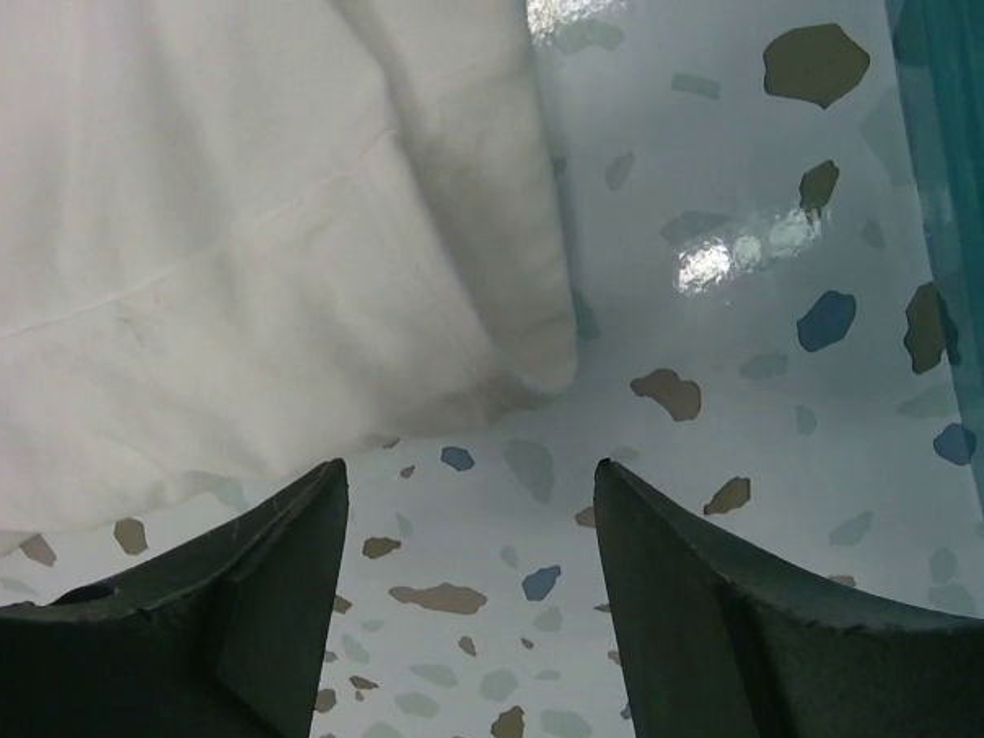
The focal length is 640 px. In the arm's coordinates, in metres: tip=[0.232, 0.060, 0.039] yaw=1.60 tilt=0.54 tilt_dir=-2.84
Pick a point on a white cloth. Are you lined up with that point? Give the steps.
White cloth: at (251, 245)
Spot straight below the gripper: (489, 425)
Error right in the image ≈ -0.063 m
Error up in the image ≈ 0.049 m
Image right, in the arm's axes = (cos(yaw), sin(yaw)) = (cos(1.60), sin(1.60)) = (-0.029, 1.000)
Image up, in the arm's axes = (-sin(yaw), cos(yaw)) = (-1.000, -0.029)
Move = error right × image right + error up × image up = -0.063 × (-0.029, 1.000) + 0.049 × (-1.000, -0.029) = (-0.047, -0.064) m
Target = tip + move = (0.232, 0.060) + (-0.047, -0.064) = (0.185, -0.004) m
Length of the move = √((-0.047)² + (-0.064)²) = 0.079 m
Lined up (within 0.02 m)? 0.079 ≥ 0.02, so no
